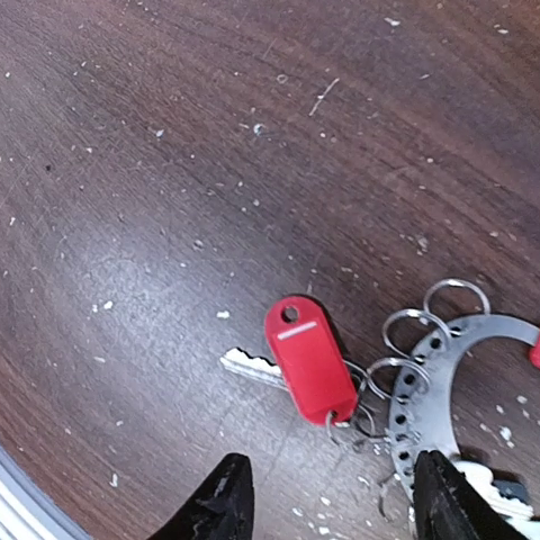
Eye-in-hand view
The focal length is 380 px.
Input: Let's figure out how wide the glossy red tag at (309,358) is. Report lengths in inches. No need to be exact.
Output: around 1 inch
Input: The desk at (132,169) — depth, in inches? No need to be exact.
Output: around 5 inches
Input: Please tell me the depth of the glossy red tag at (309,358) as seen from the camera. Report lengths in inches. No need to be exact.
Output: around 5 inches
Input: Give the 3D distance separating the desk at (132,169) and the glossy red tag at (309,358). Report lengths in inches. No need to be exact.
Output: around 4 inches
